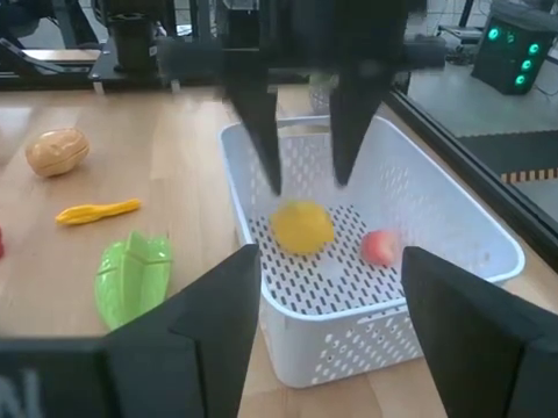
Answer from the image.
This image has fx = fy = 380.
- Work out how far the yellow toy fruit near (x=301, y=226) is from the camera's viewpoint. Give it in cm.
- 29.7 cm
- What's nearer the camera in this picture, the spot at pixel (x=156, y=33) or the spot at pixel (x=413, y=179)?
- the spot at pixel (x=413, y=179)
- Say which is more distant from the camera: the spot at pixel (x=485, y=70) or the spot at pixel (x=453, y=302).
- the spot at pixel (x=485, y=70)
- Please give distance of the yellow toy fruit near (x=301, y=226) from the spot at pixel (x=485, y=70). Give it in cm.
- 361.8 cm
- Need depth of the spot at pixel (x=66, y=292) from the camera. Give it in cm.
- 28.0 cm
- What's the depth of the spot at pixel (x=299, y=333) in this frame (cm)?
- 17.7 cm
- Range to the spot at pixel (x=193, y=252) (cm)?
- 31.6 cm
